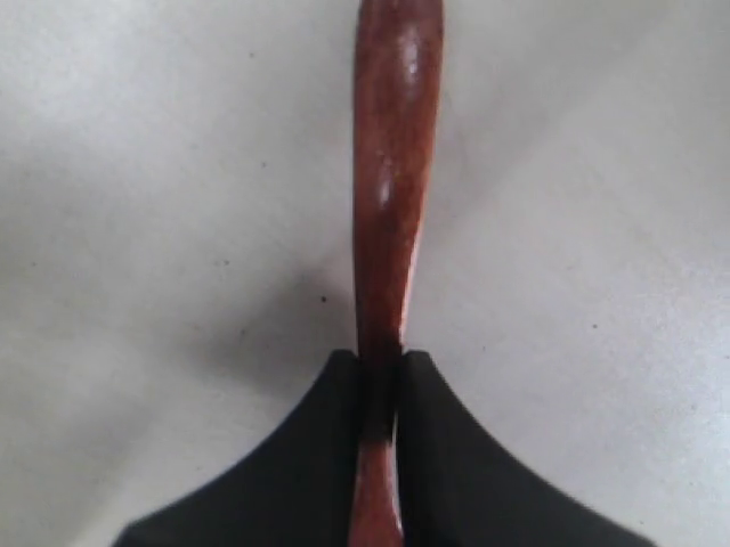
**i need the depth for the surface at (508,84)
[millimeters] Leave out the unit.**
109

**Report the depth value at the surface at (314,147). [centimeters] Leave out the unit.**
10.8

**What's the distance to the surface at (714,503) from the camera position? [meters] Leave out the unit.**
0.161

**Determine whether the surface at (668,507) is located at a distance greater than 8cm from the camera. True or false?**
true

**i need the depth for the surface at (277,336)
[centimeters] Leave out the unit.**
12.1

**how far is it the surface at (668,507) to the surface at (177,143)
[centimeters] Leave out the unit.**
16.0

